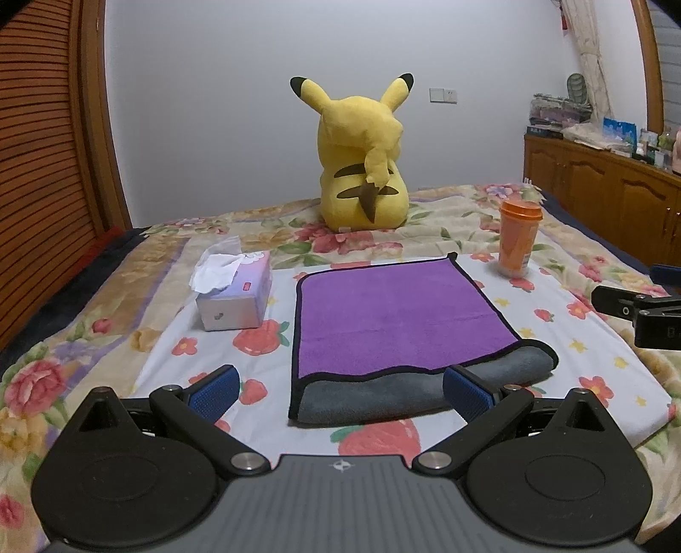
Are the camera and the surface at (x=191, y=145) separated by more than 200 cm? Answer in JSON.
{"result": false}
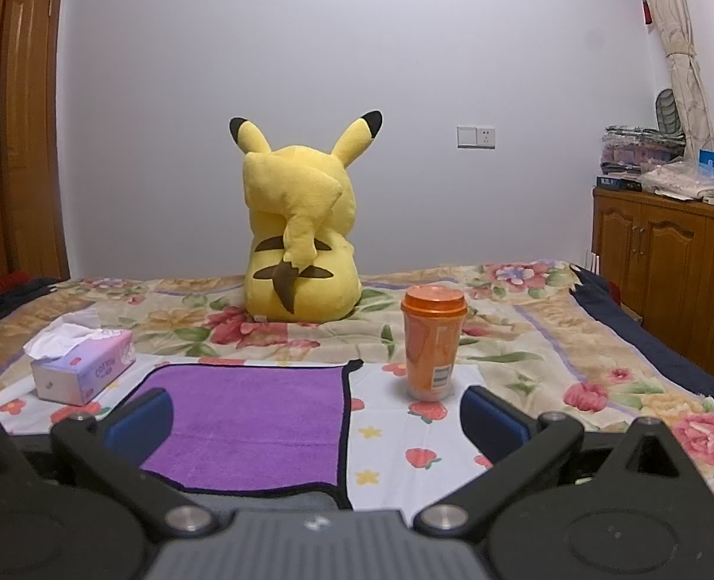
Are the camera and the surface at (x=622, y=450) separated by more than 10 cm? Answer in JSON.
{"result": false}
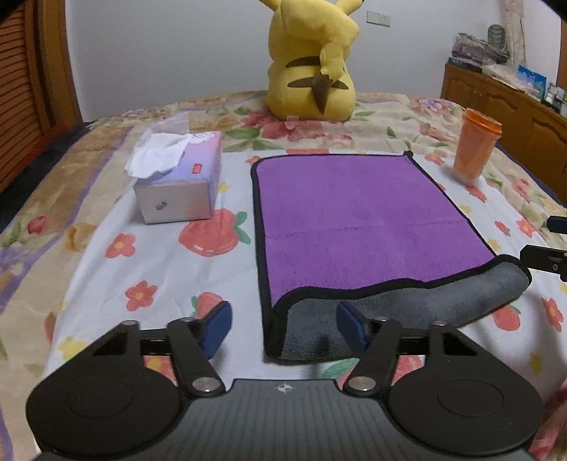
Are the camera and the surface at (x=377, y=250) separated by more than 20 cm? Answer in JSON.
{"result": true}
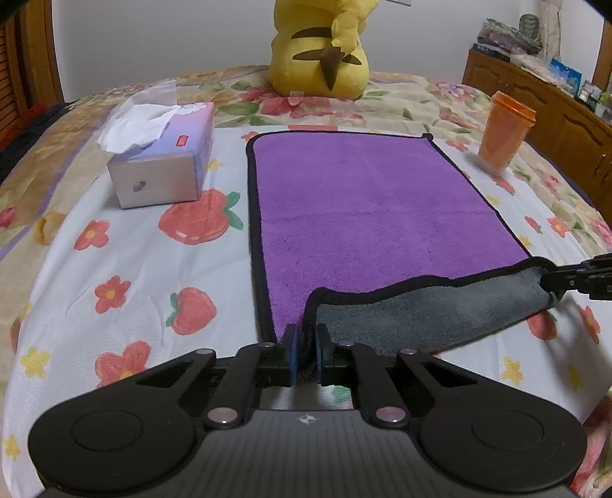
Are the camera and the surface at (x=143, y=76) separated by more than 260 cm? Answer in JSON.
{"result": false}
